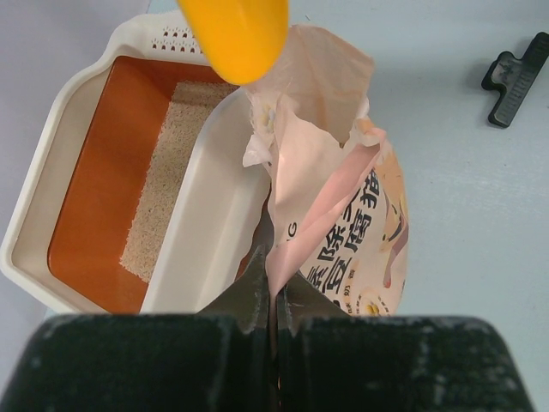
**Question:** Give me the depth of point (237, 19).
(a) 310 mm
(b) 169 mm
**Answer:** (b) 169 mm

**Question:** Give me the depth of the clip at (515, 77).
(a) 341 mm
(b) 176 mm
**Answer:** (a) 341 mm

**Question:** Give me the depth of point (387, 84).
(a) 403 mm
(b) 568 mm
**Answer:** (a) 403 mm

